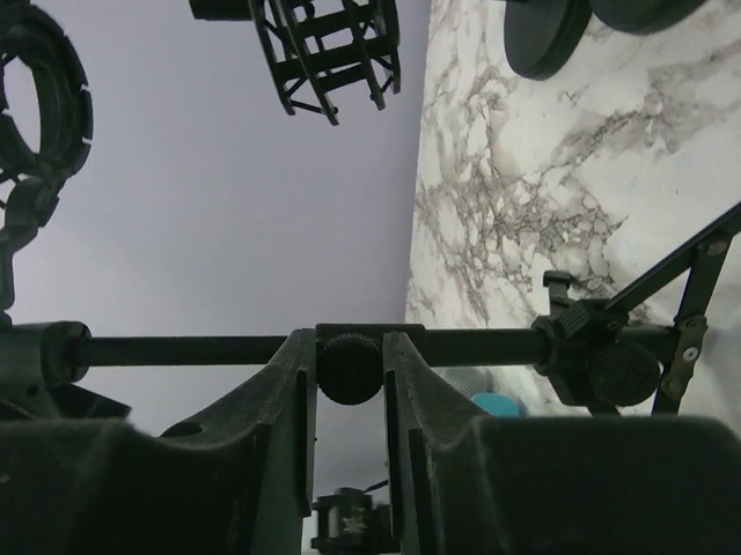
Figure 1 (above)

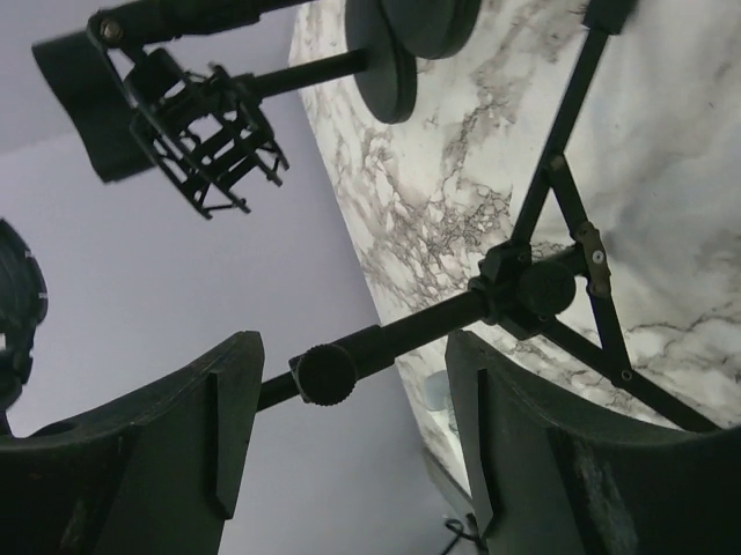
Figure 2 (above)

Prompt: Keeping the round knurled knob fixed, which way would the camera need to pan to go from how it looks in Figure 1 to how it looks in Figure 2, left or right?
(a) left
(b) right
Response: (b)

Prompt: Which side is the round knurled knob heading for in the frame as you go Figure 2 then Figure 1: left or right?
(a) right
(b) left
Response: (a)

